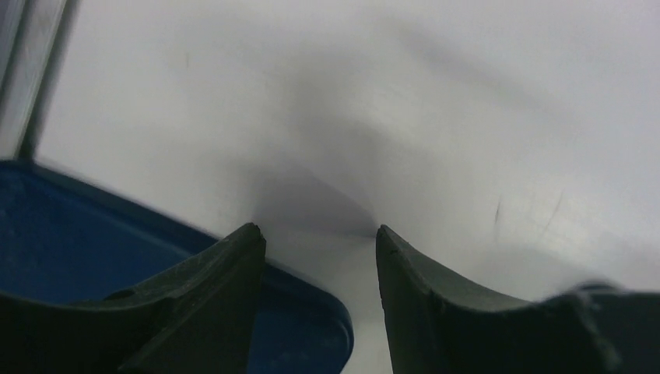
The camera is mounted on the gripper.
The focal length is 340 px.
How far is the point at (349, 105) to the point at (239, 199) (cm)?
about 6.1 cm
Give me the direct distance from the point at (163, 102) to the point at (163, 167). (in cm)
about 2.7 cm
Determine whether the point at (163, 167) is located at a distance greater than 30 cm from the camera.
no
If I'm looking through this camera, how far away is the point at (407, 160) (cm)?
about 14.3 cm
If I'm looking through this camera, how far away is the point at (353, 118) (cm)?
about 13.8 cm
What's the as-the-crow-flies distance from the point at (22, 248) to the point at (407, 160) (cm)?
about 17.6 cm
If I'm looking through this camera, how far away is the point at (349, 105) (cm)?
about 13.6 cm
